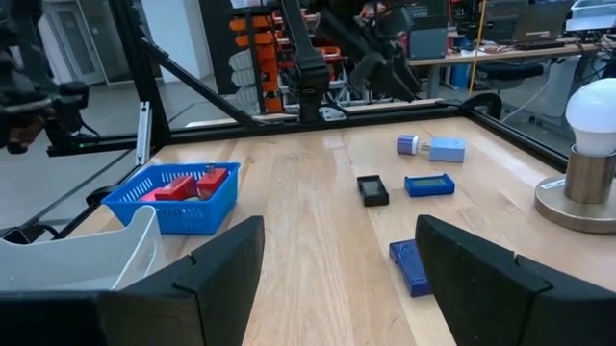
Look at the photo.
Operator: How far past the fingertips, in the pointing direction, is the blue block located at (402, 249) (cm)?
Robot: 17.1 centimeters
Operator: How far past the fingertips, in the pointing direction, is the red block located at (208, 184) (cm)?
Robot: 27.4 centimeters
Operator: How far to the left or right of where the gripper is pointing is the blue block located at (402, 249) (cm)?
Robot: Right by 8.3 centimeters
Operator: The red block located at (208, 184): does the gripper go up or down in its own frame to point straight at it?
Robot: Down
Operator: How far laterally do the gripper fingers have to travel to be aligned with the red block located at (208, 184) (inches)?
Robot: Left by 5.6 inches
